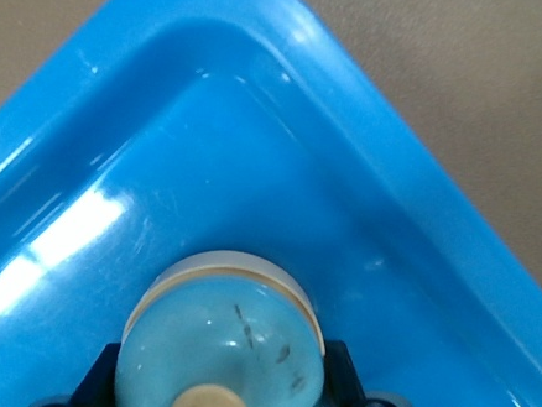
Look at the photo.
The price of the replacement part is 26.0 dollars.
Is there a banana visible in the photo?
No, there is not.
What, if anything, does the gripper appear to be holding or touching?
A rounded, light-blue object with a pale rim
From the camera, how far is the tray floor at (x=229, y=149)? A rough figure will do. Write numbers in words.
Fifteen centimetres.
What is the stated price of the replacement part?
The stated price of the replacement part is 26.0 dollars.
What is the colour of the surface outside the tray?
The surface outside the tray is brown.
